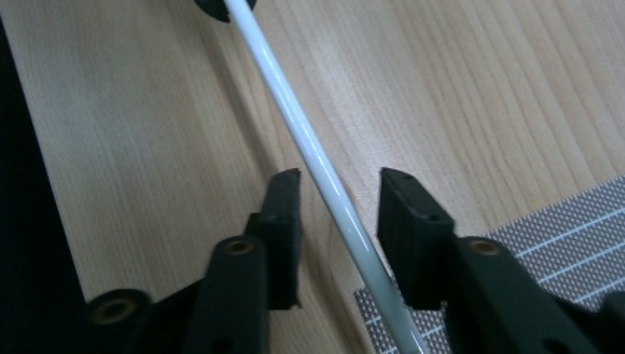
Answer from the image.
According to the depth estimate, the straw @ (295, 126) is 8.5cm from the camera.
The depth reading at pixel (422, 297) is 7.6cm.
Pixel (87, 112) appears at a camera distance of 12.5cm.
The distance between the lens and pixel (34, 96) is 12.5cm.
